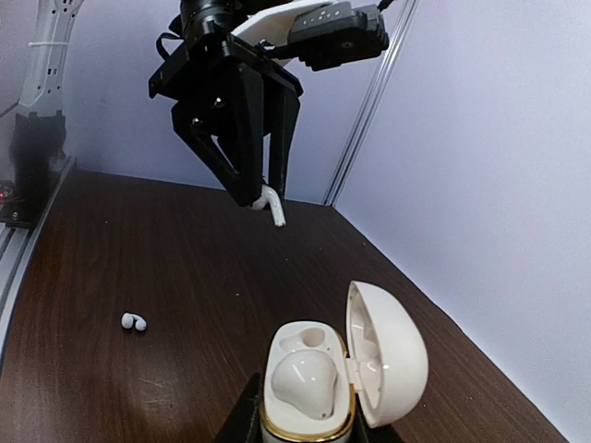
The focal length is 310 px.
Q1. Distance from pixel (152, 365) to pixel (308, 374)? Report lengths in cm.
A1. 26.7 centimeters.

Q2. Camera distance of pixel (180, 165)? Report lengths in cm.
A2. 71.7 centimeters.

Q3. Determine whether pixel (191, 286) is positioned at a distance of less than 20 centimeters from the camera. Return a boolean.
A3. False

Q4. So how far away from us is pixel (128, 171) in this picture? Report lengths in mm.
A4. 660 millimeters.

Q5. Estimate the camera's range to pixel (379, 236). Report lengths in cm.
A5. 78.7 centimeters.

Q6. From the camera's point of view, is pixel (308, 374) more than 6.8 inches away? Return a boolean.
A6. False

